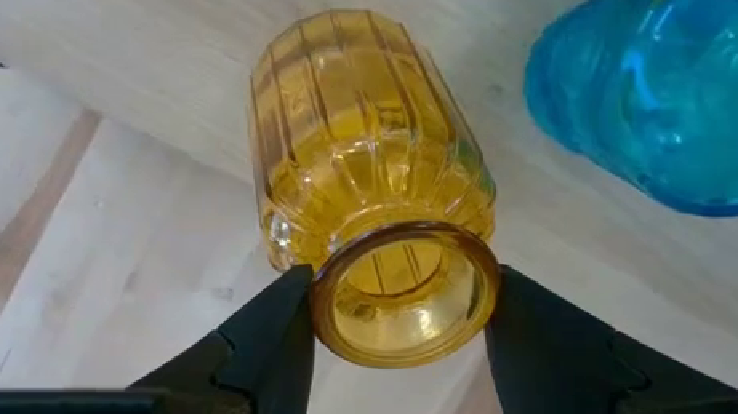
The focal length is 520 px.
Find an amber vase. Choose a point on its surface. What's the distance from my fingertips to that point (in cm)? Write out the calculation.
Where the fingertips would meet: at (406, 291), depth ≈ 11.0 cm
Amber vase: at (369, 171), depth ≈ 10.4 cm
Forward = object depth − fingertip depth = 10.4 − 11.0 = -0.6 cm
Right of the fingertips ≈ -0.8 cm
Down from the fingertips ≈ -2.5 cm
Straight-line distance = √(forward² + right² + down²) = √((-0.6)² + (-0.8)² + (-2.5)²) = 2.7 cm
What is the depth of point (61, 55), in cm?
18.2
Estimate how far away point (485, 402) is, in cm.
28.9
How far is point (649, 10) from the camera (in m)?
0.123
